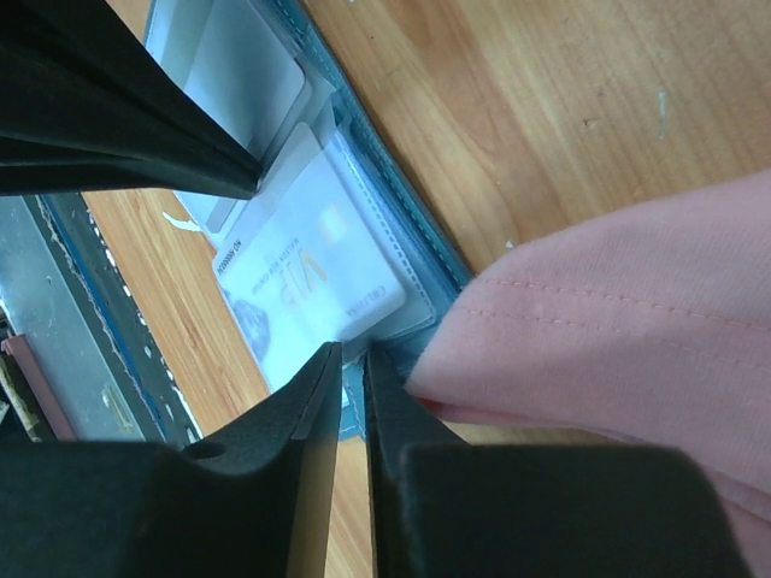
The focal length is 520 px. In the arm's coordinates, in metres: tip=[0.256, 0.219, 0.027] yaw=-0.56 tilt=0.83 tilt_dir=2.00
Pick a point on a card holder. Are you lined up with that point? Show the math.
Card holder: pixel (313, 99)
Where the gripper would land if lowered vertically: (380, 336)
Offset right in the image ~ -0.015 m
Offset up in the image ~ 0.069 m
Image right, in the arm's axes = (cos(yaw), sin(yaw)) = (cos(-0.56), sin(-0.56)) = (0.847, -0.531)
Image up, in the arm's axes = (-sin(yaw), cos(yaw)) = (0.531, 0.847)
Move = offset right * image right + offset up * image up = -0.015 * (0.847, -0.531) + 0.069 * (0.531, 0.847) = (0.024, 0.066) m
New position = tip + move = (0.256, 0.219) + (0.024, 0.066) = (0.280, 0.285) m
Length of the move = sqrt(0.024**2 + 0.066**2) = 0.070 m
Lined up (within 0.02 m)? 0.070 >= 0.02, so no
